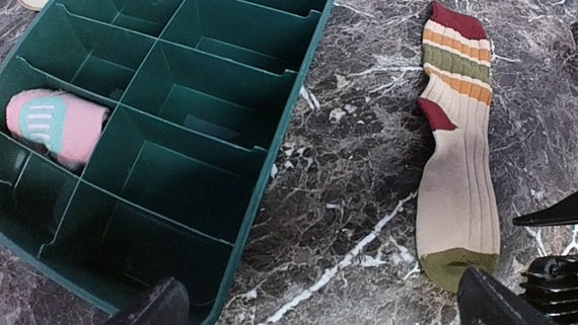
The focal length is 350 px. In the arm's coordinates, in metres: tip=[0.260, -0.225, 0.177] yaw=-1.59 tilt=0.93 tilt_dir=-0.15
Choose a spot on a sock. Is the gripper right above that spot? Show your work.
Sock: at (458, 230)
Going straight down, the gripper lands at: (286, 290)
Offset right in the image ≈ 0.144 m
Offset up in the image ≈ 0.041 m
Image right, in the arm's axes = (cos(yaw), sin(yaw)) = (cos(-1.59), sin(-1.59)) = (-0.019, -1.000)
Image up, in the arm's axes = (-sin(yaw), cos(yaw)) = (1.000, -0.019)
Move = offset right × image right + offset up × image up = 0.144 × (-0.019, -1.000) + 0.041 × (1.000, -0.019) = (0.038, -0.145) m
Goal = tip + move = (0.260, -0.225) + (0.038, -0.145) = (0.298, -0.370) m
Distance to move = √(0.038² + (-0.145)²) = 0.150 m
Lined up (within 0.02 m)? 0.150 ≥ 0.02, so no
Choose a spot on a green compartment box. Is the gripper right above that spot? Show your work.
Green compartment box: at (186, 29)
Going straight down, the gripper lands at: (286, 290)
Offset right in the image ≈ -0.097 m
Offset up in the image ≈ 0.207 m
Image right, in the arm's axes = (cos(yaw), sin(yaw)) = (cos(-1.59), sin(-1.59)) = (-0.019, -1.000)
Image up, in the arm's axes = (-sin(yaw), cos(yaw)) = (1.000, -0.019)
Move = offset right × image right + offset up × image up = -0.097 × (-0.019, -1.000) + 0.207 × (1.000, -0.019) = (0.209, 0.093) m
Goal = tip + move = (0.260, -0.225) + (0.209, 0.093) = (0.469, -0.132) m
Distance to move = √(0.209² + 0.093²) = 0.229 m
Lined up (within 0.02 m)? 0.229 ≥ 0.02, so no
